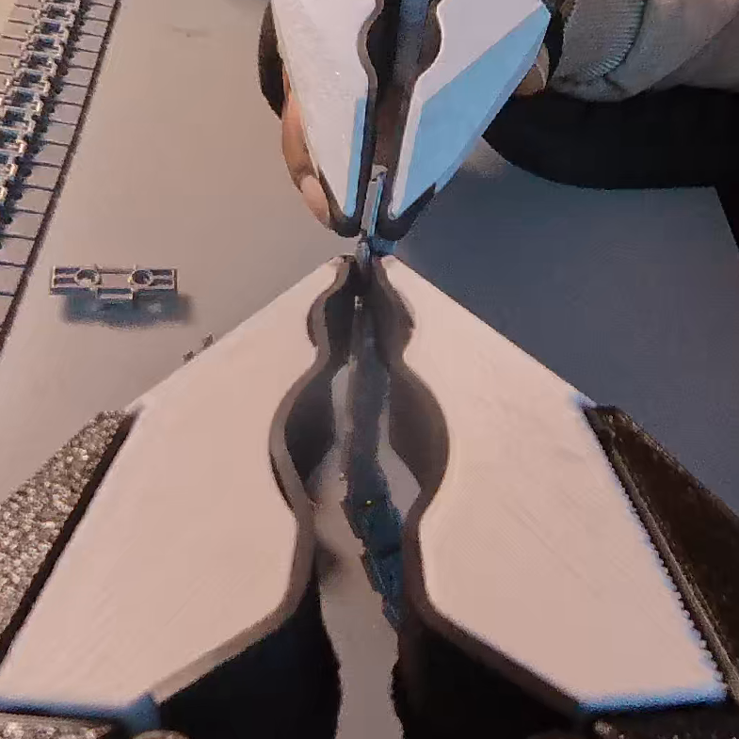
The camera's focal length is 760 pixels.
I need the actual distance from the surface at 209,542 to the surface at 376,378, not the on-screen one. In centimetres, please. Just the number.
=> 16.7
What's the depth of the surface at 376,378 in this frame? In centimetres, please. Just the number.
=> 24.4
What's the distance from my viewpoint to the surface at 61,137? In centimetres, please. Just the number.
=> 27.6
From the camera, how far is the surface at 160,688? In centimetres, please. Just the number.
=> 6.6
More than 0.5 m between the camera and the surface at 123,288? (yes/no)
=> no
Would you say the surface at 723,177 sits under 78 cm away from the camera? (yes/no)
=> yes
